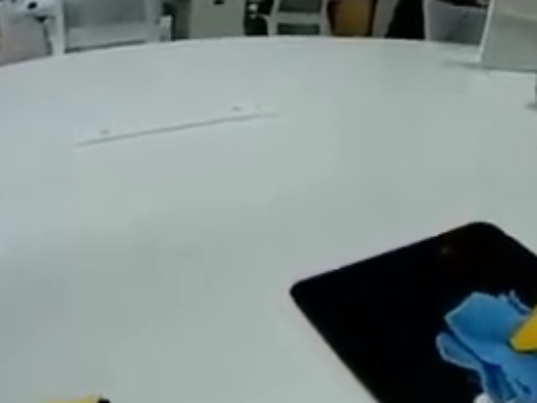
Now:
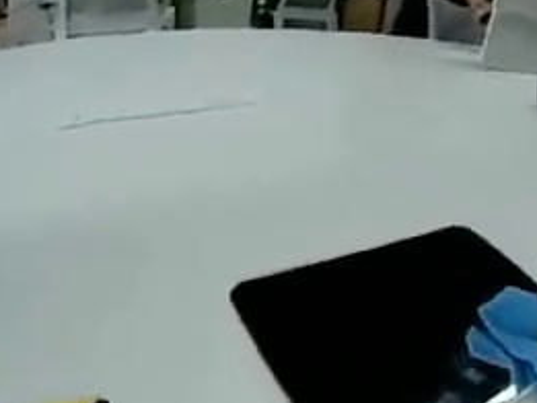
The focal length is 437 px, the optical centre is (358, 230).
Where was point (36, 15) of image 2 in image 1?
[31, 29]
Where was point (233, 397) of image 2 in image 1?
[304, 385]
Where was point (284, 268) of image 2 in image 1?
[331, 267]
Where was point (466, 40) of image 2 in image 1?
[463, 41]
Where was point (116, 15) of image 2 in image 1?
[114, 27]
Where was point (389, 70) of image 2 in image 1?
[393, 75]
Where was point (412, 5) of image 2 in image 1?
[408, 7]
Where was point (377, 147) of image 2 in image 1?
[395, 151]
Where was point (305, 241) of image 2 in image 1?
[345, 242]
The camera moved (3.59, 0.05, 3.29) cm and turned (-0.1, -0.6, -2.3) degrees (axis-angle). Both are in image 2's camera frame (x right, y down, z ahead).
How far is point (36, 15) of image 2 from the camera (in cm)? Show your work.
In image 1: (31, 29)
Lens distortion: too large to triangulate
Depth by eye ≈ 172.8 cm
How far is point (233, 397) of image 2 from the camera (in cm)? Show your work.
In image 1: (304, 385)
Lens distortion: too large to triangulate
Depth by eye ≈ 22.7 cm
